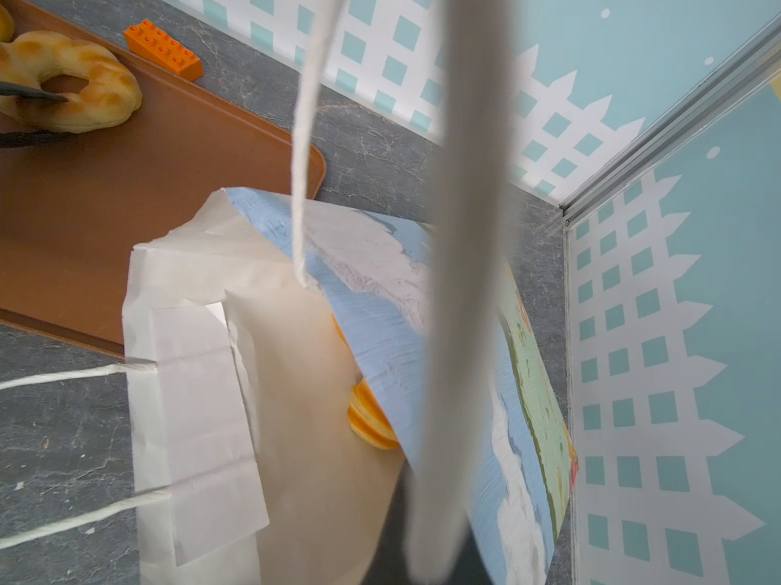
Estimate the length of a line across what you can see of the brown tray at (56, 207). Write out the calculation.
Real size ≈ 28.0 cm
Edges: (68, 341), (154, 65)
Size in pixels = √((154 - 68)² + (341 - 65)²) = 289 px
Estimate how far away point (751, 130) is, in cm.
37.1
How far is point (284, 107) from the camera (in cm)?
42.1
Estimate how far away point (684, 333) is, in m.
0.368
